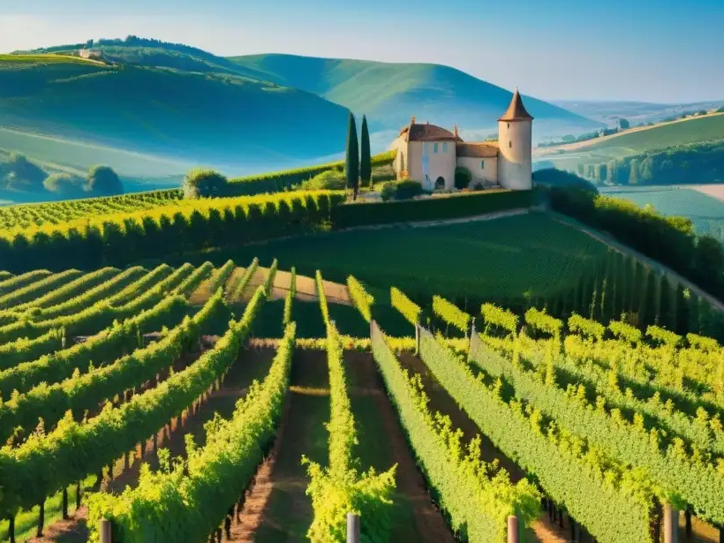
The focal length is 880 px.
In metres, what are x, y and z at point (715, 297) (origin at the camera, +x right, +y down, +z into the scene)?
(28.62, 2.16, 72.56)

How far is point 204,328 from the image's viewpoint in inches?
1768

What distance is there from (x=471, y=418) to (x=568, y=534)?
806 cm

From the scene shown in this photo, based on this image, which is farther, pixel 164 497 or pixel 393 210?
pixel 393 210

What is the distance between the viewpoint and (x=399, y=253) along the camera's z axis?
224 ft

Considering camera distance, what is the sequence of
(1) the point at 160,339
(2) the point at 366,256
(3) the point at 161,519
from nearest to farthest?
(3) the point at 161,519 < (1) the point at 160,339 < (2) the point at 366,256

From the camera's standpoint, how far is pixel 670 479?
2084 centimetres

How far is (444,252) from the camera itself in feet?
226

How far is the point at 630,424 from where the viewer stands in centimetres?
2428

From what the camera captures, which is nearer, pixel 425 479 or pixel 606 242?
pixel 425 479

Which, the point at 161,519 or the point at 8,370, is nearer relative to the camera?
the point at 161,519

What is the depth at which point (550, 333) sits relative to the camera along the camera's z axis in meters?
57.1

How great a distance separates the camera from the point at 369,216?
74840 millimetres

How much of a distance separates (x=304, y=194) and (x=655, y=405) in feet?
168

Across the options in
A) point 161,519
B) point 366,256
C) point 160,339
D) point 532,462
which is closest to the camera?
point 161,519

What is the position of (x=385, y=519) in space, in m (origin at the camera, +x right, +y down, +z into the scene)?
(0.38, 4.04, 14.32)

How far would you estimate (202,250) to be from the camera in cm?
6900

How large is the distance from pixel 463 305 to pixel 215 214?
71.1ft

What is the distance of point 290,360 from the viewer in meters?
35.8

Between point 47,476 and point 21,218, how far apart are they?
6380 cm

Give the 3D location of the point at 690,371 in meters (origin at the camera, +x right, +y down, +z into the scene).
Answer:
(12.46, 3.79, 33.89)

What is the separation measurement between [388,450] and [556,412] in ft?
17.6

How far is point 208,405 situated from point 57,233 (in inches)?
1400
